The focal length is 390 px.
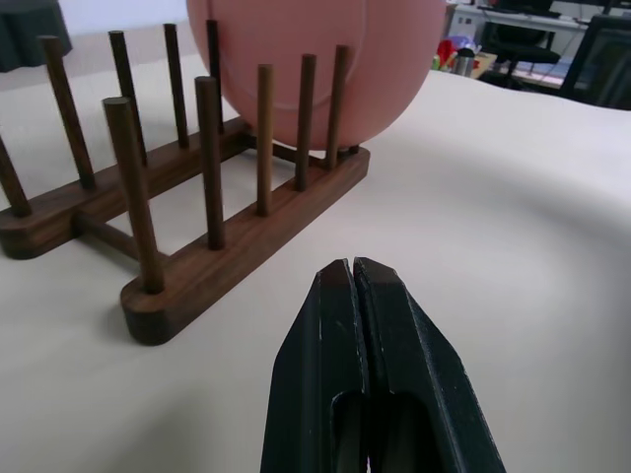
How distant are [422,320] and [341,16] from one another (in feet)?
0.663

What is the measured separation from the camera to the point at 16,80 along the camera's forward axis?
16.45 inches

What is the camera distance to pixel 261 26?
248 millimetres

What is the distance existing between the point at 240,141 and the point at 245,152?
11 millimetres

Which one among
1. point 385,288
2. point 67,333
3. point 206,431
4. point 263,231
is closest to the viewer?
point 385,288

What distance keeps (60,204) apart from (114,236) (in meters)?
0.040

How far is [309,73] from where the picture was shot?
20.0 cm

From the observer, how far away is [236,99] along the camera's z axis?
0.289m

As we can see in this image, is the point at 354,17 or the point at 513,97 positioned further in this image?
the point at 513,97

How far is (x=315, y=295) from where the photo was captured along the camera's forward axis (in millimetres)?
78

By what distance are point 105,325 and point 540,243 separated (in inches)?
9.99

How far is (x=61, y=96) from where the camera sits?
0.612 feet

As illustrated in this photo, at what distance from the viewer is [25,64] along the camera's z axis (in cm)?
45.6

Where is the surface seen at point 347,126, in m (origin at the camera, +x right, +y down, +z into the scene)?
(0.021, -0.074, 0.258)

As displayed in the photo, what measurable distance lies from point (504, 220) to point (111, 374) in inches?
9.94

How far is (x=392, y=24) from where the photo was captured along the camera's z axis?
0.687 ft

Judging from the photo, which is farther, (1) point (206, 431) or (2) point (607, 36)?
(2) point (607, 36)

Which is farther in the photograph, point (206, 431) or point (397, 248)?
point (397, 248)

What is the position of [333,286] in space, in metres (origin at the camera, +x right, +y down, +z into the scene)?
(0.004, 0.010, 0.079)

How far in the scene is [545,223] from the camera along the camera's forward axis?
0.276m

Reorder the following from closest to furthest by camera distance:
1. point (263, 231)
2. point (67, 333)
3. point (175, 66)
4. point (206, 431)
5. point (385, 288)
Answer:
1. point (385, 288)
2. point (206, 431)
3. point (67, 333)
4. point (263, 231)
5. point (175, 66)

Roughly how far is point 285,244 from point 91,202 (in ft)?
0.357

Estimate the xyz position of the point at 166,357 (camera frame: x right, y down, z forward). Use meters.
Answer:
(-0.059, 0.048, 0.154)
